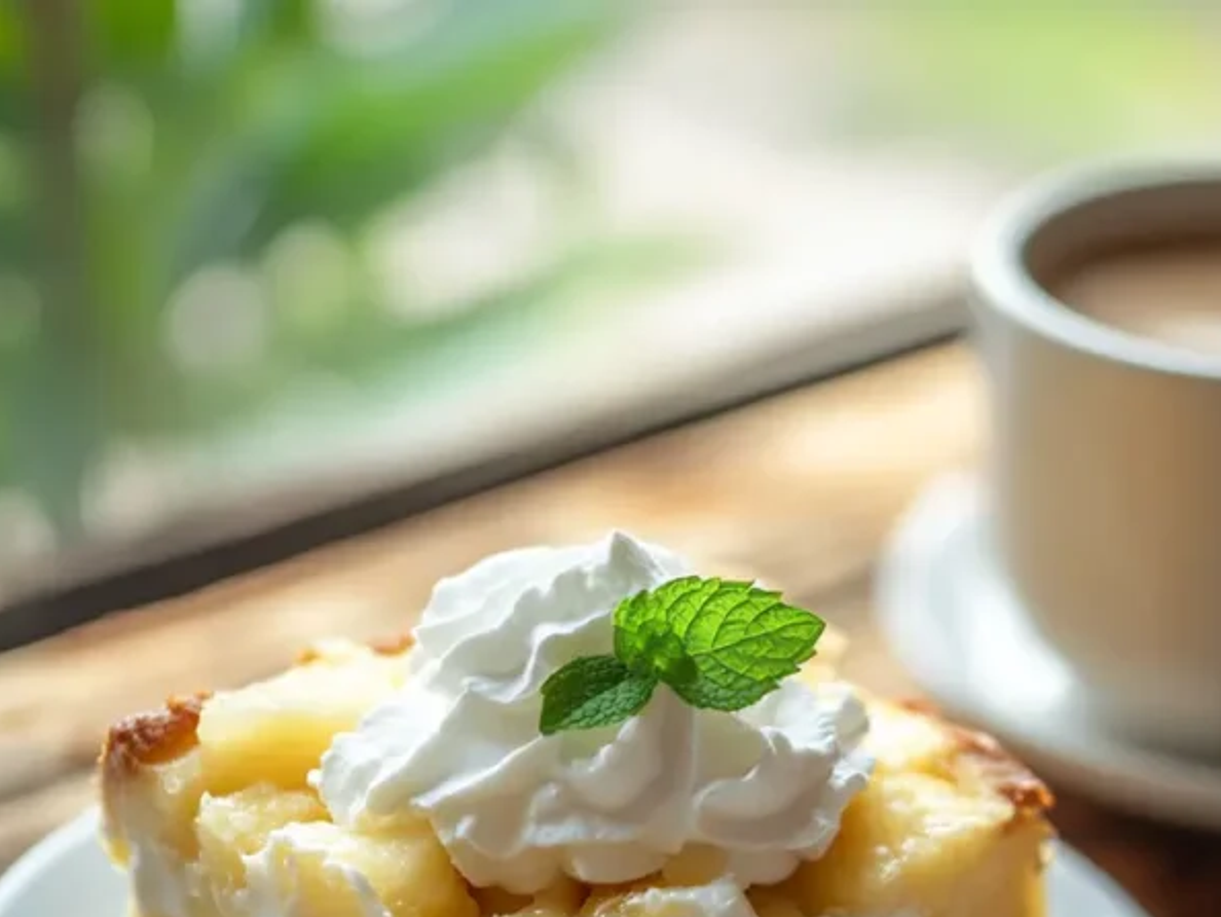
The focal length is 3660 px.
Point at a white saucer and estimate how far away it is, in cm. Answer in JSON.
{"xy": [1067, 747], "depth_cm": 58.0}
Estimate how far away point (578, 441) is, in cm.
73.0
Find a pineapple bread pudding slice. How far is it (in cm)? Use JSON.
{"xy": [580, 913], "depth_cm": 47.3}
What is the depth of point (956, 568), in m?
0.65
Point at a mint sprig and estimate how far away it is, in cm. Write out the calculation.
Location: (685, 652)
Edges: (541, 695), (815, 615)
Apparent size = √((815 - 541)² + (695 - 615)²) = 285 px
Actual size ≈ 3.8 cm
Distance from the camera = focal length · actual size / apparent size = 3660 · 3.8 / 285 = 48.8 cm
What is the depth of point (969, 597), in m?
0.64
